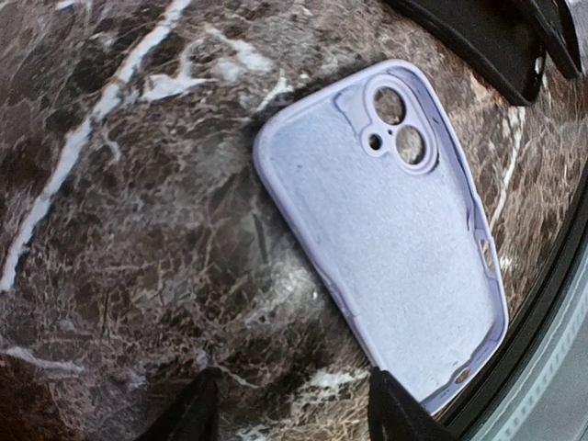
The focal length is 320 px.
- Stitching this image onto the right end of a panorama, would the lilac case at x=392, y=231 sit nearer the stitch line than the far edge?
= no
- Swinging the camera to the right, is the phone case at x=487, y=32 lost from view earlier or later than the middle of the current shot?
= later
